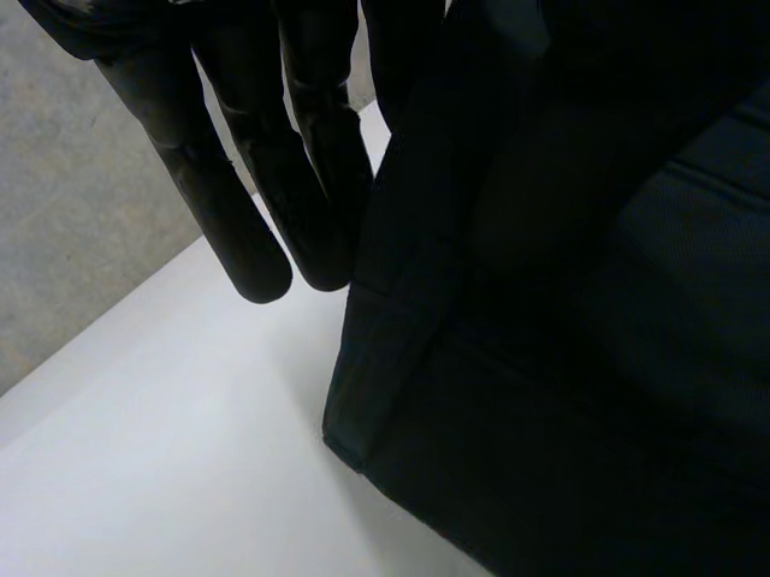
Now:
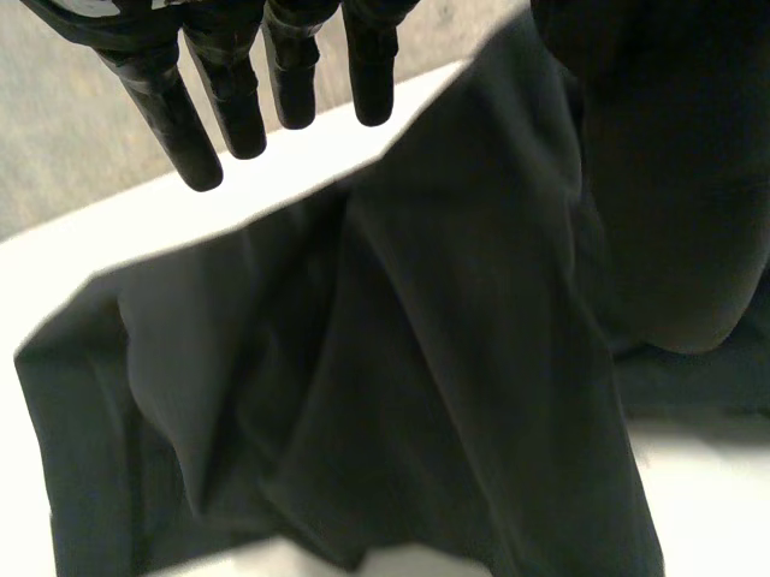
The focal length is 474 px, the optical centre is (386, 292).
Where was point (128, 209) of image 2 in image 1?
[146, 309]
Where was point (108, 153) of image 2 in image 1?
[101, 246]
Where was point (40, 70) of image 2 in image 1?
out of view
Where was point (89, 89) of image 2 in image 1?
[54, 169]
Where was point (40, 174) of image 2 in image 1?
[20, 301]
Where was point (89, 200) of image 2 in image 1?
[92, 314]
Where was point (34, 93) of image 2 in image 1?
out of view
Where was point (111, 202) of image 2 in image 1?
[121, 308]
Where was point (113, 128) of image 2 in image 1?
[98, 211]
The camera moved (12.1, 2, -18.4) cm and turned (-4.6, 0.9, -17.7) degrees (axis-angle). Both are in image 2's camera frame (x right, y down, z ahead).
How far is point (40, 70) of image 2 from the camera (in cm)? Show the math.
Match in image 1: out of view, so can't triangulate
Estimated depth ≈ 60.1 cm
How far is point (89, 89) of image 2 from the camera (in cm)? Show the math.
Match in image 1: (54, 169)
Lens distortion: small
Corrected for the turn = (54, 169) rotated by (4.6, -0.9, 17.7) degrees = (93, 25)
Shift in y = 25 - 89 = -64 px
Pixels from centre = 25 - 292 = -267 px
Depth = (focal length × move down - pixels from centre × move ahead) / shift = (474 × 2 - (-267) × (-18.4)) / (-64) = (948 - 4912.8) / (-64) = -3964.8 / (-64) = 62.0 cm
